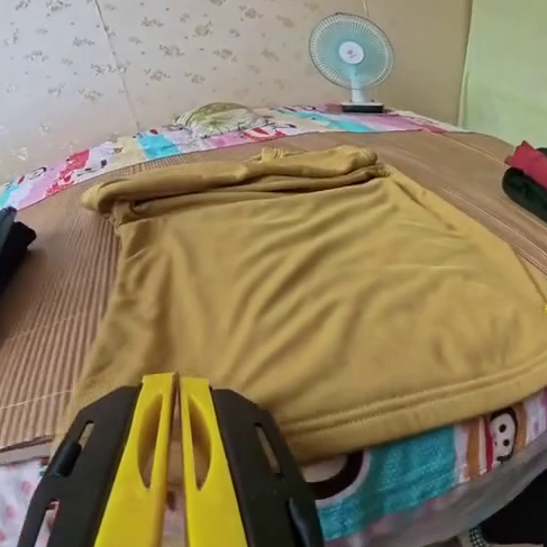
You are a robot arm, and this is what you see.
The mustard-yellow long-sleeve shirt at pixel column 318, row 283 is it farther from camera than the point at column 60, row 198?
no

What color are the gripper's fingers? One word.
Yellow

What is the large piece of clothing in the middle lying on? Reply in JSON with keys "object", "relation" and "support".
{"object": "clothing", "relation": "on", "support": "brown ridged sheet"}

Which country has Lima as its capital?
Peru

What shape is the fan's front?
Round

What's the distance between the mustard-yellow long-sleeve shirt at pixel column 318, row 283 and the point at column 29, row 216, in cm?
82.1 cm

